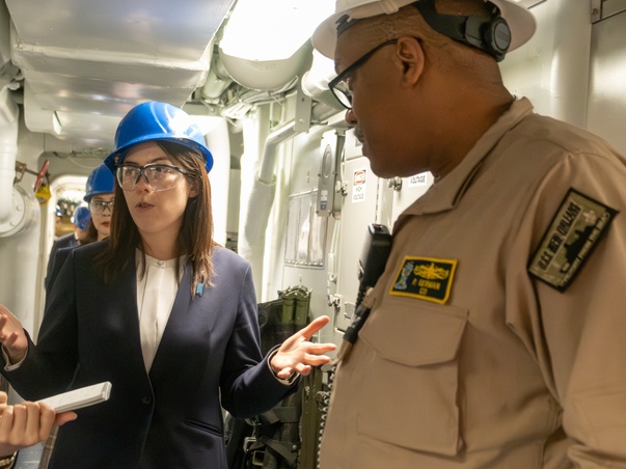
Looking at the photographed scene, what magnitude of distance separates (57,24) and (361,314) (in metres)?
2.28

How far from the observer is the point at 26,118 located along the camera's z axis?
5.35m

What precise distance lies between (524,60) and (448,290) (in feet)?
5.01

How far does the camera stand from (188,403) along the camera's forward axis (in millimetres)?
1851

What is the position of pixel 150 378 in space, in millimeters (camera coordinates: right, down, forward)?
(-433, 382, 1818)

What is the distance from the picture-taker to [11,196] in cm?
624

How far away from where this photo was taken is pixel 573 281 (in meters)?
0.90

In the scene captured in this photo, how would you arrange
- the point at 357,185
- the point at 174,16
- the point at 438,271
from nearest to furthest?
the point at 438,271
the point at 174,16
the point at 357,185

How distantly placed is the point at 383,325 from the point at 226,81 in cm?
444

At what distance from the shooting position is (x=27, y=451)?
5.98 metres

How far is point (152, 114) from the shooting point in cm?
203

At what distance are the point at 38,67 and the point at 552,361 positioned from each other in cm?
324

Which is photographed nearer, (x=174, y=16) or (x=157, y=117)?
(x=157, y=117)

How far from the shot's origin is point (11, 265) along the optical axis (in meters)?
7.11

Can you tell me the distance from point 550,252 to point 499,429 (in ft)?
0.84

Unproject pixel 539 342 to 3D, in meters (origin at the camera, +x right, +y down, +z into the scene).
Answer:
(0.29, 0.14, 0.93)

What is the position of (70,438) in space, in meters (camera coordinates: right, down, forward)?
(-0.65, 0.55, 1.81)

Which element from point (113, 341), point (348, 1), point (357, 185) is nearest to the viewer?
point (348, 1)

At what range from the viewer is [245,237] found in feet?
17.6

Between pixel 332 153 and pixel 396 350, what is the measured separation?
2.67 m

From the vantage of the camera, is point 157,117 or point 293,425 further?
point 293,425

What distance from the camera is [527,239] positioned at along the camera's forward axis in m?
0.95
